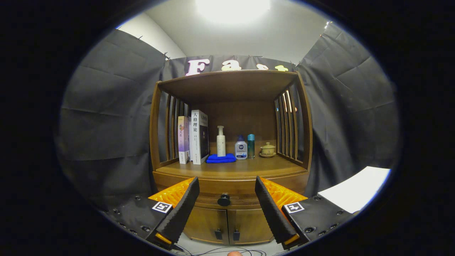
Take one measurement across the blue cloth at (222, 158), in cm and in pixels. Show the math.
True size ≈ 12.8 cm
Edge pixels: (207, 158), (235, 158)
Size in the image = 235 - 207 = 28 px
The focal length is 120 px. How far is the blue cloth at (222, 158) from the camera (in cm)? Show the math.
Distance from the camera = focal length * true size / size in the image = 120 * 12.8 / 28 = 54.9 cm
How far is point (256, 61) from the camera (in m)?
0.936
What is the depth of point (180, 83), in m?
0.396
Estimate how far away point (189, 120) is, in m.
0.524
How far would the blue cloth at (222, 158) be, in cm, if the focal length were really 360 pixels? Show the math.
Distance from the camera = focal length * true size / size in the image = 360 * 12.8 / 28 = 164.6 cm
